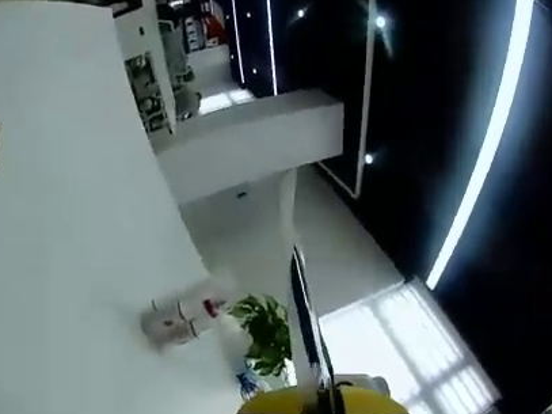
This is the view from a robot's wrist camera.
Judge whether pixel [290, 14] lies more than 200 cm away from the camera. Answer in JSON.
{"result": true}
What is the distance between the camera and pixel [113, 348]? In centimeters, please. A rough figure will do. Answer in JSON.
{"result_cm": 29}
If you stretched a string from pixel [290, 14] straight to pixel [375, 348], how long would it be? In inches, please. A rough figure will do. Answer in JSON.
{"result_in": 184}
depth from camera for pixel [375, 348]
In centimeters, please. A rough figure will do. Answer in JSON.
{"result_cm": 235}
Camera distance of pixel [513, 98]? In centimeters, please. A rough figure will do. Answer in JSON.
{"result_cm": 104}
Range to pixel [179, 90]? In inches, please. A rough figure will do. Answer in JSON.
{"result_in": 153}
